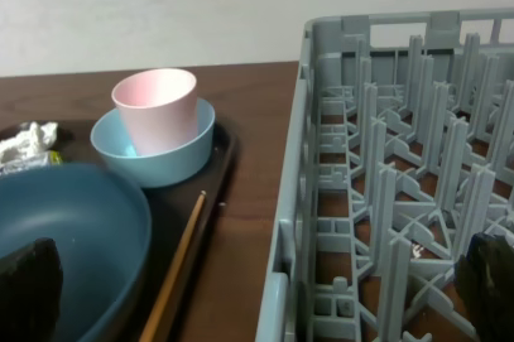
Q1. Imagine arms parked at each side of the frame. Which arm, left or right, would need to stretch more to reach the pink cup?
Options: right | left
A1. right

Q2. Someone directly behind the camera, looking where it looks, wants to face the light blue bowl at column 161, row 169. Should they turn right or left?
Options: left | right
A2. left

